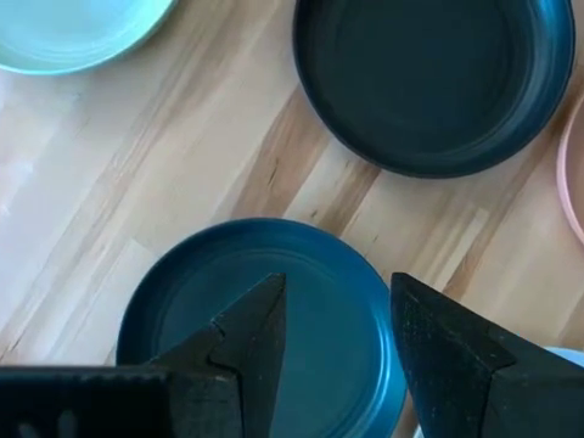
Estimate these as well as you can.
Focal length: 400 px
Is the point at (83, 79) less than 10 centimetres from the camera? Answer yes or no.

no

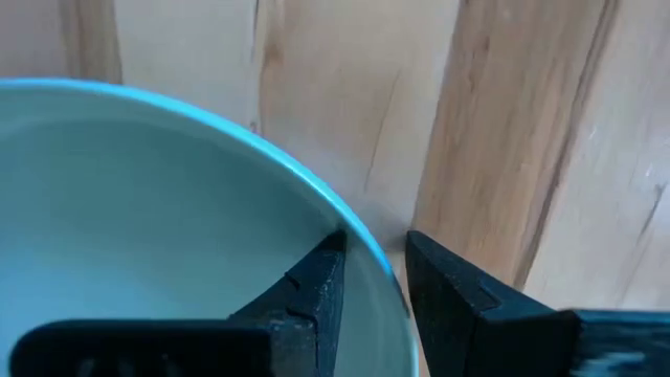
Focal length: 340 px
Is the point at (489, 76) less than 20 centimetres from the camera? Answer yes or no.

yes

